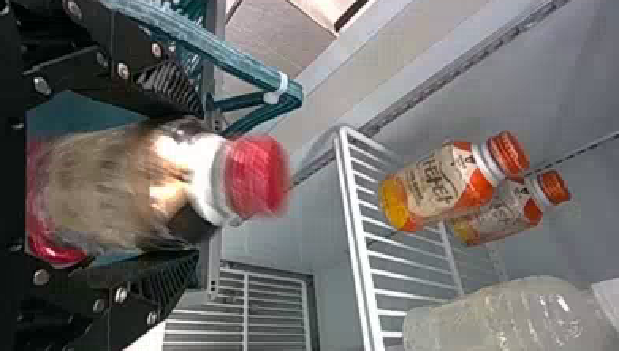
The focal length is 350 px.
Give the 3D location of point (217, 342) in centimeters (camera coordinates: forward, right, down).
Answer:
(65.4, -17.6, 32.0)

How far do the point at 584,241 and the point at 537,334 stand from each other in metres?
0.34

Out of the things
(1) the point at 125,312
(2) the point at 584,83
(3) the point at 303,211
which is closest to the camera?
(1) the point at 125,312

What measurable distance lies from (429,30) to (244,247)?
1.603 ft

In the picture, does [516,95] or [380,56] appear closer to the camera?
[380,56]

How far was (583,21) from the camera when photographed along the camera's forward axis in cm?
27.6

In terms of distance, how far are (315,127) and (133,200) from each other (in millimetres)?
243

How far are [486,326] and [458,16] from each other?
23.4cm

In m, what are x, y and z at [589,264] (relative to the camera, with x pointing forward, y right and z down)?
(0.453, 0.378, 0.121)

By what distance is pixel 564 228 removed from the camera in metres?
0.48

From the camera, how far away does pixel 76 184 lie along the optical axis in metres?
0.15

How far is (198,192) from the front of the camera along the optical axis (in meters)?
0.15

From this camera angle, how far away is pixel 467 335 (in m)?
0.24

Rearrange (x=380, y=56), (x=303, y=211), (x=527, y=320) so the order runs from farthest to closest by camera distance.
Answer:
(x=303, y=211), (x=380, y=56), (x=527, y=320)

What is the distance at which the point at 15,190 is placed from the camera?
0.09 m

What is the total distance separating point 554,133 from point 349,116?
249 millimetres

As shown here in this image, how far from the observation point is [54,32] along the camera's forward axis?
4.35 inches

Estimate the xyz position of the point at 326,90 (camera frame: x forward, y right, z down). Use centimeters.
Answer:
(32.5, 1.6, -8.0)

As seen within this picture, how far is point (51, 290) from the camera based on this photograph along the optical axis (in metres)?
0.10

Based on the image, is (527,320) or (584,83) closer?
(527,320)

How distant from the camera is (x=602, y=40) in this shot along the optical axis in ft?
0.96

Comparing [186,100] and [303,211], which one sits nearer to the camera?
[186,100]

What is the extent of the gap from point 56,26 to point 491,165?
0.30m
